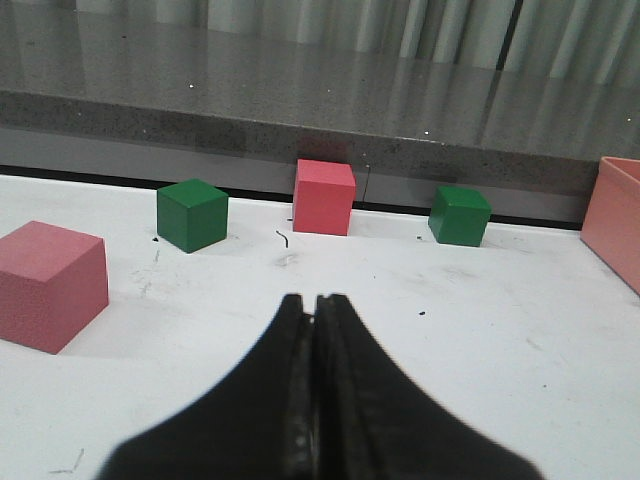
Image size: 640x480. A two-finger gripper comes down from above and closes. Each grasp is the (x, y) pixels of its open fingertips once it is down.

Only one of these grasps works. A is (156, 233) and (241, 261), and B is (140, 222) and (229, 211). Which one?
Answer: B

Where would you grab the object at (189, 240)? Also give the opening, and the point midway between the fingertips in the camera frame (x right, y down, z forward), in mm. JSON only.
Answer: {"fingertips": [[154, 208], [229, 234]], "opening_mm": 87, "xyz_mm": [-125, 3, 474]}

